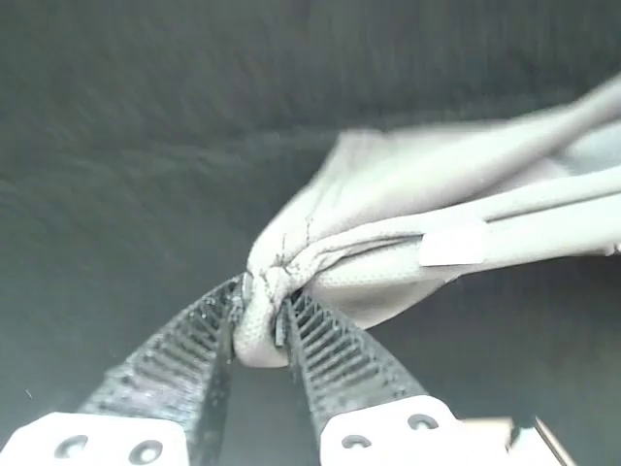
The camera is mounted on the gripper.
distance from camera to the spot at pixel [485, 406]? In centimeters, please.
That's 26.7 cm.
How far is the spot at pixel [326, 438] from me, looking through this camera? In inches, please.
Roughly 3.0 in.
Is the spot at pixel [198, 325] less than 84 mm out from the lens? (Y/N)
N.
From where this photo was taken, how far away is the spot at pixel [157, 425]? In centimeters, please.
The camera is 7.4 cm from the spot at pixel [157, 425].
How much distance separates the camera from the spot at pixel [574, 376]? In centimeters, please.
It's 25.3 cm away.
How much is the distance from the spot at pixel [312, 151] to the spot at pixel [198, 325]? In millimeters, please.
Close to 180 mm.
